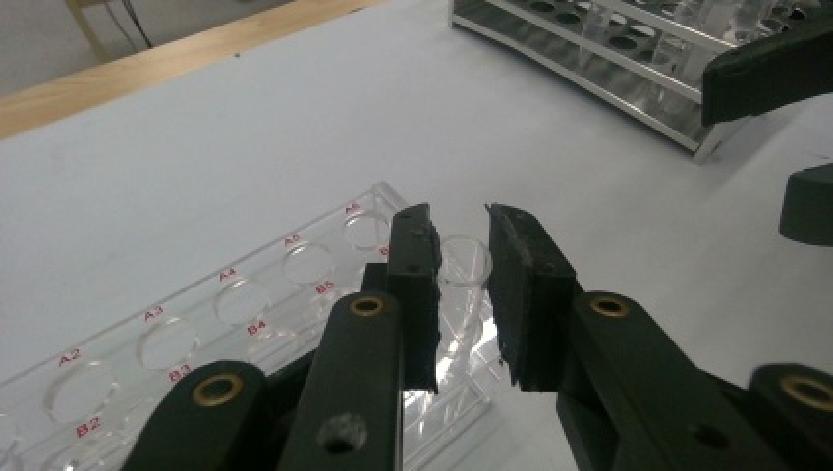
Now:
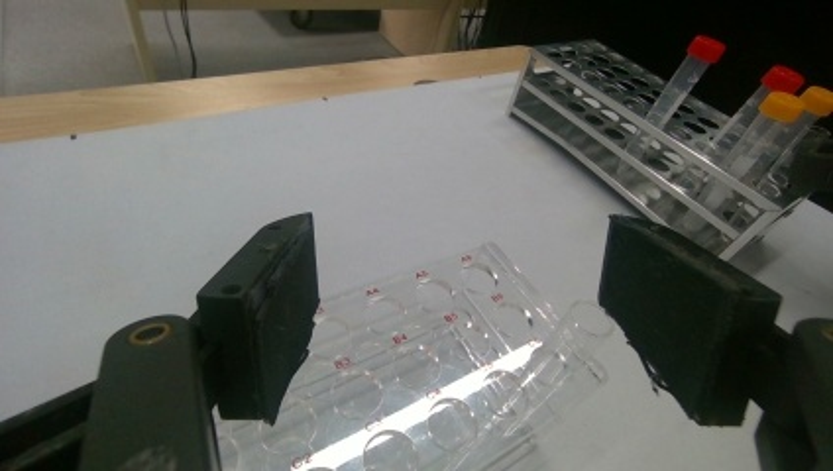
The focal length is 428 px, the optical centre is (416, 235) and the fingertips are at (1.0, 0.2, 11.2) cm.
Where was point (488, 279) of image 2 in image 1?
[380, 228]
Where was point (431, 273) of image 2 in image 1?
[304, 237]
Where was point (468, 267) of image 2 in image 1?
[357, 217]
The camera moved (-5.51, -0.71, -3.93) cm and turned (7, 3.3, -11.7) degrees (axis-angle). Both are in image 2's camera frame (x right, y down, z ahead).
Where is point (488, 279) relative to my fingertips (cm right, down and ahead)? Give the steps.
Same point in image 1: (380, 228)
Lens distortion: small
Corrected for the turn = (380, 228) rotated by (-7, -3.3, 11.7) degrees = (352, 270)
Shift in x = 352 - 488 = -136 px
Pixels from centre = 352 - 416 = -64 px
Depth = (focal length · move right - pixels from centre · move ahead) / shift = (428 · (-5.51) - (-64) · (-3.93)) / (-136) = (-2358.28 - 251.52) / (-136) = -2609.8 / (-136) = 19.2 cm
Right of the camera = (x - centre x) · depth / focal length = (488 - 416) · 19.2 / 428 = 3.2 cm
Down from the camera = (y - centre y) · depth / focal length = (279 - 235) · 19.2 / 428 = 2.0 cm
Offset = (right, down, depth) - fingertips = (3.2, 2.0, 19.2) - (1.0, 0.2, 11.2) = (2.2, 1.8, 8.0) cm
If I closed now, would that point be between the fingertips? no
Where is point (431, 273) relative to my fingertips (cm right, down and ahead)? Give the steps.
Same point in image 1: (304, 237)
Lens distortion: small
Corrected for the turn = (304, 237) rotated by (-7, -3.3, 11.7) degrees = (273, 264)
Shift in x = 273 - 431 = -158 px
Pixels from centre = 273 - 416 = -143 px
Depth = (focal length · move right - pixels from centre · move ahead) / shift = (428 · (-5.51) - (-143) · (-3.93)) / (-158) = (-2358.28 - 561.99) / (-158) = -2920.27 / (-158) = 18.5 cm
Right of the camera = (x - centre x) · depth / focal length = (431 - 416) · 18.5 / 428 = 0.6 cm
Down from the camera = (y - centre y) · depth / focal length = (273 - 235) · 18.5 / 428 = 1.6 cm
Offset = (right, down, depth) - fingertips = (0.6, 1.6, 18.5) - (1.0, 0.2, 11.2) = (-0.4, 1.4, 7.3) cm
If I closed now, would that point be between the fingertips? no
